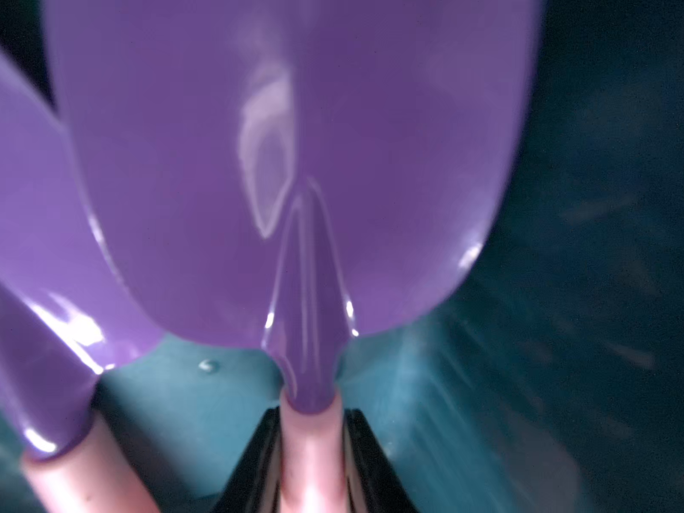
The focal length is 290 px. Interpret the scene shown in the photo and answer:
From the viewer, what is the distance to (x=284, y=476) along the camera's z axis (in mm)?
78

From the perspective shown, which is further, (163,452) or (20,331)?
(163,452)

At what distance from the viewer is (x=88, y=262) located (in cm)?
5.8

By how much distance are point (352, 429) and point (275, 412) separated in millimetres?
24

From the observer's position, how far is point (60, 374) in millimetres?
70

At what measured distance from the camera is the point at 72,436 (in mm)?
77

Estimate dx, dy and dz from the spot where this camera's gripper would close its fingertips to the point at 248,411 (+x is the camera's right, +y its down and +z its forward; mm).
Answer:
(-28, 3, 11)

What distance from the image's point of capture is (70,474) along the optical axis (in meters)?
0.077

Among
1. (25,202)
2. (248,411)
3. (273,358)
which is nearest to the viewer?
(25,202)

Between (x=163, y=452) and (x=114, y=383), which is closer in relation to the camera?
(x=114, y=383)

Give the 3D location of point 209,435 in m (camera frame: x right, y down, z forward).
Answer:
(-0.052, 0.065, 0.108)

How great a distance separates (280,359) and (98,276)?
47 millimetres

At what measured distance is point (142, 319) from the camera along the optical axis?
7.1cm

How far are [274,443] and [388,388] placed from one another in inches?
2.28

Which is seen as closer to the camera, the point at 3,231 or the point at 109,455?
the point at 3,231

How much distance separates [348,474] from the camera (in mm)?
73

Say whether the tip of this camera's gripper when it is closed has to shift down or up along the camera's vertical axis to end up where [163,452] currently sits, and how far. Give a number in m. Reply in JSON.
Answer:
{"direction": "down", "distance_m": 0.020}

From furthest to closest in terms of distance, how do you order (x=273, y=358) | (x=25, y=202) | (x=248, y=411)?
1. (x=248, y=411)
2. (x=273, y=358)
3. (x=25, y=202)

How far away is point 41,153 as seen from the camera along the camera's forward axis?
48 mm

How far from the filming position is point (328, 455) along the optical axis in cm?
7.5

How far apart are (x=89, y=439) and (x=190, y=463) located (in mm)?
47

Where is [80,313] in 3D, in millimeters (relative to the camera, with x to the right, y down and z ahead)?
(-63, 13, 64)

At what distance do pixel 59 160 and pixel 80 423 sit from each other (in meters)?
0.074

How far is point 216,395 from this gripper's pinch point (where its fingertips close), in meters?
0.037

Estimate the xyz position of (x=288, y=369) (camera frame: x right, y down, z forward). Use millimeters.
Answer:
(-15, 28, 76)
